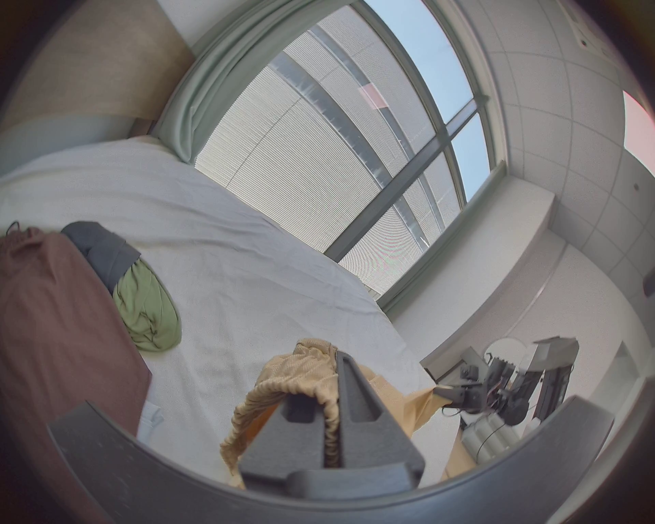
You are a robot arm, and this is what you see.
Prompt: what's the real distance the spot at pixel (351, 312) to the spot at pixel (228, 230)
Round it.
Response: About 0.7 m.

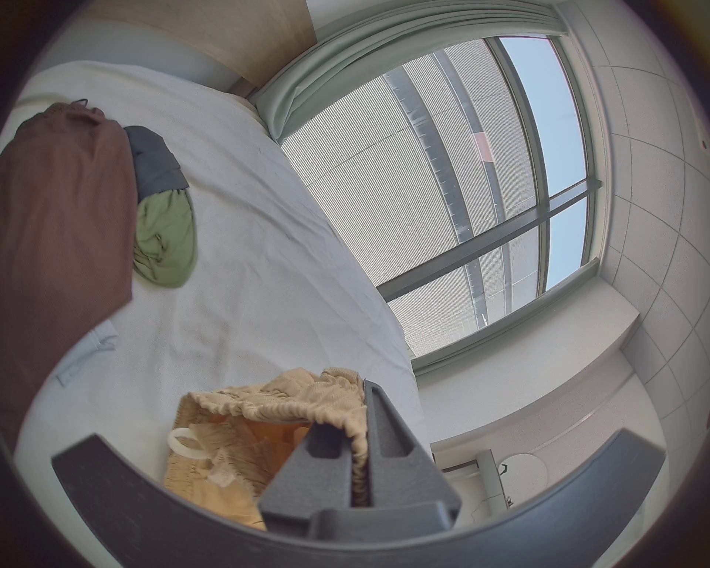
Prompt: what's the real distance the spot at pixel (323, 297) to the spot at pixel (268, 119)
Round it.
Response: About 0.9 m.

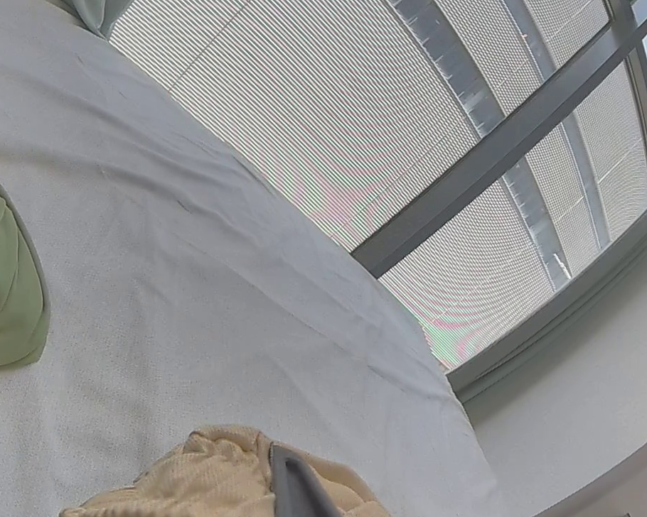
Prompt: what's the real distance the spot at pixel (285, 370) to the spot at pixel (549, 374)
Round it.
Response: About 1.9 m.

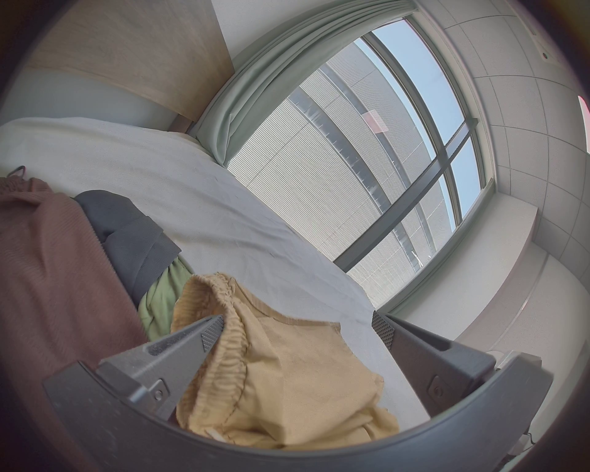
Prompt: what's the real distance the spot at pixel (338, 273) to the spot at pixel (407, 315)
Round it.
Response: About 1.3 m.

